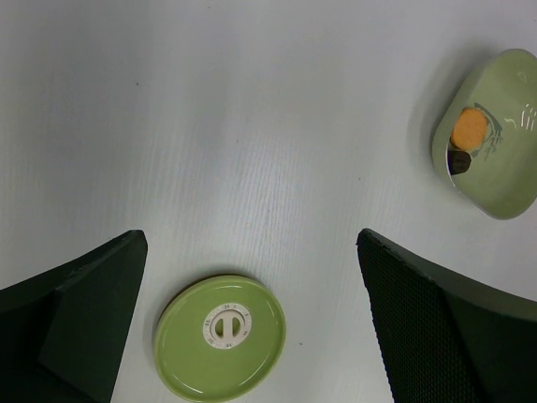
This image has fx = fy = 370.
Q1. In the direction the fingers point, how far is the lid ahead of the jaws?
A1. 2.3 cm forward.

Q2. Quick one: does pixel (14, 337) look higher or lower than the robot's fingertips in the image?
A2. In the image, pixel (14, 337) appears lower than the robot's fingertips.

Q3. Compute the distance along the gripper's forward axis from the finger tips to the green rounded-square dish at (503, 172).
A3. 18.8 cm from the fingertips.

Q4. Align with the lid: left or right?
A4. Left!

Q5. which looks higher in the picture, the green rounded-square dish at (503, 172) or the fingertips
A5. The green rounded-square dish at (503, 172) is higher in the picture.

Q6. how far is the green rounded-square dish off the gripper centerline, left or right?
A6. Something like 27.5 cm right.

